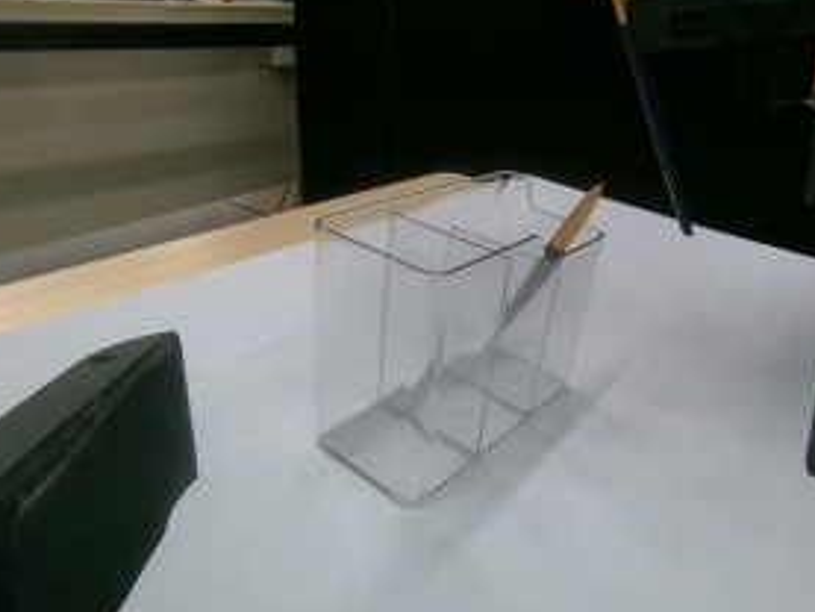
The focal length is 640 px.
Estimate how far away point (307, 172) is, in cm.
150.4
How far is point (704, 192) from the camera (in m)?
1.171
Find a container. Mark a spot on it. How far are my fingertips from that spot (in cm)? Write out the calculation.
Where the fingertips would meet: pixel (489, 354), depth ≈ 11.4 cm
Container: pixel (445, 342), depth ≈ 22.0 cm
Forward = object depth - fingertip depth = 22.0 - 11.4 = 10.6 cm
Right of the fingertips ≈ -0.6 cm
Down from the fingertips ≈ 0.3 cm
Distance = sqrt(forward^2 + right^2 + down^2) = sqrt(10.6^2 + (-0.6)^2 + 0.3^2) = 10.6 cm
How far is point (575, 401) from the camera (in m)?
0.326
